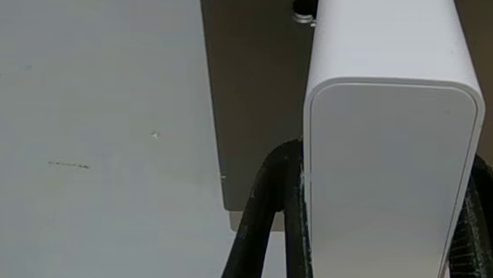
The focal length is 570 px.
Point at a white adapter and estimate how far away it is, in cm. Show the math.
Pixel: (393, 110)
Endpoints: (304, 135), (479, 135)
Span in pixels = 479 - 304 = 175 px
True span ≈ 2.9 cm
Distance from the camera = focal length * true span / span in pixels = 570 * 2.9 / 175 = 9.4 cm
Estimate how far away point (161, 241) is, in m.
0.200
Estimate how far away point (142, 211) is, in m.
0.191
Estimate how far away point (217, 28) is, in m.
0.149
